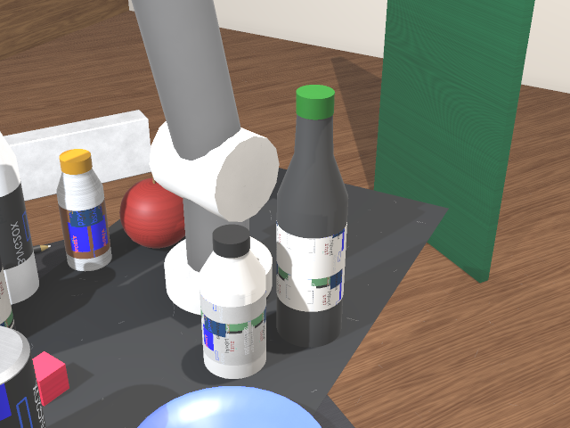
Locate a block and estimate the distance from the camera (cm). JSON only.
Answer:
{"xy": [50, 377], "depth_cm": 63.9}

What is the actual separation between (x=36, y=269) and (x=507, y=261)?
1.804 metres

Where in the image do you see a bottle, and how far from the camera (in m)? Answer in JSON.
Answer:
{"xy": [83, 212], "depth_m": 0.774}

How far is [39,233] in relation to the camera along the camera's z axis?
2.463 meters

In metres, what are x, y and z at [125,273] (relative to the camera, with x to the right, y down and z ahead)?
(-0.162, 0.060, 0.806)

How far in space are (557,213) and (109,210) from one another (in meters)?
1.456

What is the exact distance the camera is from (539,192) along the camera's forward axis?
2.709 meters

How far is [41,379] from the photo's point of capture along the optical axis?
0.633 metres

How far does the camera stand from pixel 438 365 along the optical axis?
195.1 cm

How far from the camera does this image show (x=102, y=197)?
0.788 metres

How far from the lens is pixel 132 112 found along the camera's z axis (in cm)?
274.7

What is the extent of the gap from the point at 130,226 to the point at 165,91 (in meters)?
0.213

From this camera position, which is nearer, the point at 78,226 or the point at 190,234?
the point at 190,234

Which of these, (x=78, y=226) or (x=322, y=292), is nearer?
(x=322, y=292)

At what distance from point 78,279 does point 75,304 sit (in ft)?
0.136

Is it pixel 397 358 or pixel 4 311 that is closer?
pixel 4 311

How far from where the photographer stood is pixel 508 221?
8.335 ft

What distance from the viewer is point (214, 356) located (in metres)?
0.667

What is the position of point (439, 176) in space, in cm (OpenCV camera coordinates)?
(44.5, -10.9, 228.8)
